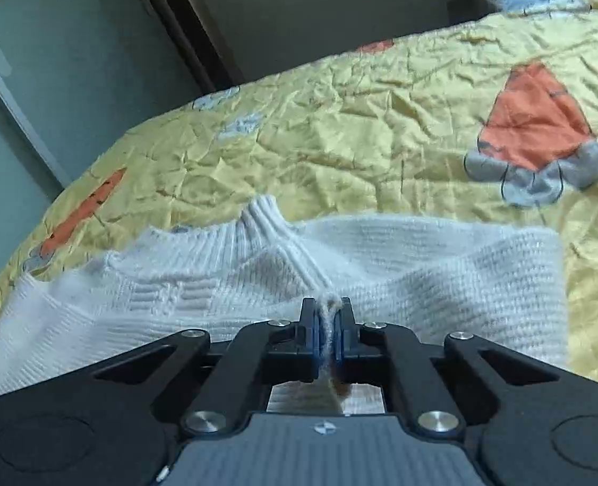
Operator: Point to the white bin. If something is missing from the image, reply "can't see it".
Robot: can't see it
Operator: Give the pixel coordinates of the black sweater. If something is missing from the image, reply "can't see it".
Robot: can't see it
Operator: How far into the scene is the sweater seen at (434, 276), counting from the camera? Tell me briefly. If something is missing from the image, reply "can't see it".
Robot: The depth is 6.4 inches.
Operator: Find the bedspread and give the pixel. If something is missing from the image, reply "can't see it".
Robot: (566, 96)
